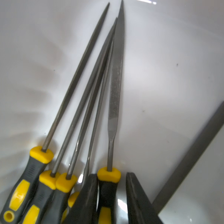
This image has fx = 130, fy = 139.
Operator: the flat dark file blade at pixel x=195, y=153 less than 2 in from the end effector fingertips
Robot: No
